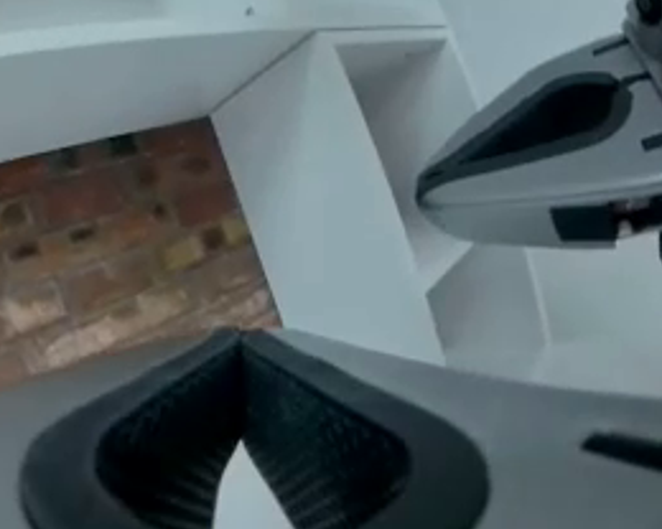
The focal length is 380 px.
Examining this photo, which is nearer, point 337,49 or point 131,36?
point 131,36

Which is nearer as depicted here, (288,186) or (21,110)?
(21,110)

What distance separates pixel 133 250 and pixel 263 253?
0.176m

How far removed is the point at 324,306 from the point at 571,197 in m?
0.365

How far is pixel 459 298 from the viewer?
647mm

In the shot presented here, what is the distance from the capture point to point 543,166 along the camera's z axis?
12.4 cm

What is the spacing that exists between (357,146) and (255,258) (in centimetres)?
32.8

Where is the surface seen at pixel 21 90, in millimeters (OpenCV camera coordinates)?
(-204, -107, 183)

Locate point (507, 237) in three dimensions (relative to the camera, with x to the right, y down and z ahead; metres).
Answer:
(0.066, -0.008, 0.144)

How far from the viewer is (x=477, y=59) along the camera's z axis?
769mm

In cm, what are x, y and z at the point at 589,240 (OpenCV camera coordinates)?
(8.6, -0.4, 12.5)

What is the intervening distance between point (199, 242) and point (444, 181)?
0.458m

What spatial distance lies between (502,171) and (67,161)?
0.491m

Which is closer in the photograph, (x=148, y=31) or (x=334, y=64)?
(x=148, y=31)

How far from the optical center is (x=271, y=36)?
280mm

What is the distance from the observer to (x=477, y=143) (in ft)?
0.528

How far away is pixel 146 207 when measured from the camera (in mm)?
486

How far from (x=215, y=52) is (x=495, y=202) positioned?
24.9 cm

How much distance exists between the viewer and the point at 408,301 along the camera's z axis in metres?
0.373

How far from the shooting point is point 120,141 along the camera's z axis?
0.455 meters

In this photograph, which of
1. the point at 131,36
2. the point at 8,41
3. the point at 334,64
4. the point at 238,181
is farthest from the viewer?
the point at 238,181

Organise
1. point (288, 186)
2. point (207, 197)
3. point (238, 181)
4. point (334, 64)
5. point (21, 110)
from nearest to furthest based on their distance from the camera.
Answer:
point (21, 110)
point (334, 64)
point (288, 186)
point (238, 181)
point (207, 197)

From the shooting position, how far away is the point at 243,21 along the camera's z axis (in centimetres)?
24.4
